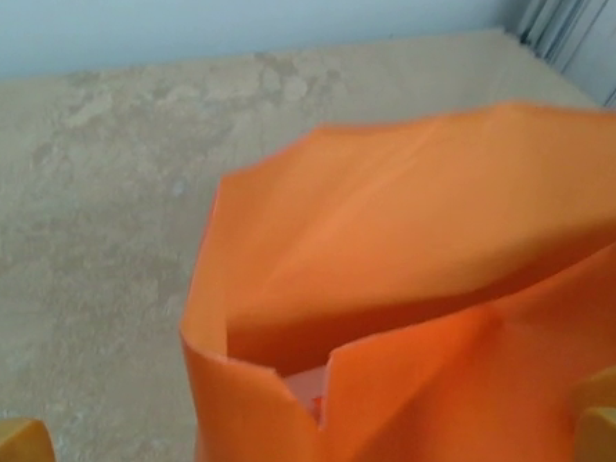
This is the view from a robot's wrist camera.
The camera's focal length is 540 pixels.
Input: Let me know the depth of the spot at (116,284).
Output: ~31.5 centimeters.
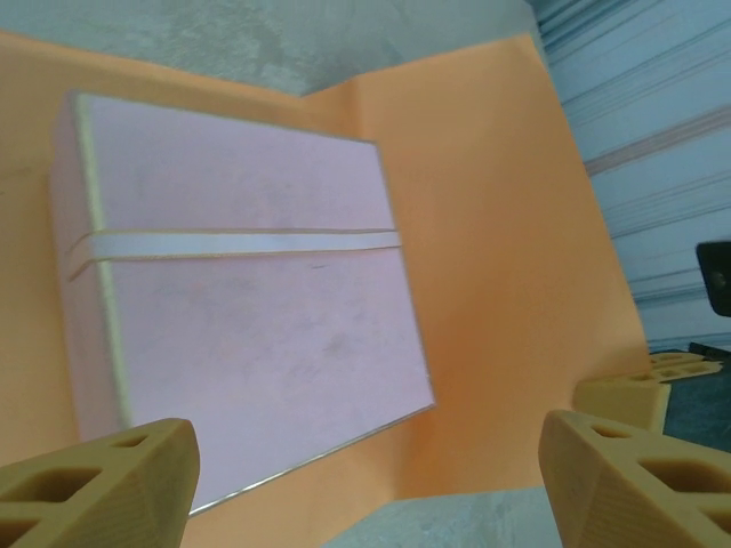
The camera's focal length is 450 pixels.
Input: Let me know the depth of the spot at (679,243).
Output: ~63.5 centimeters.
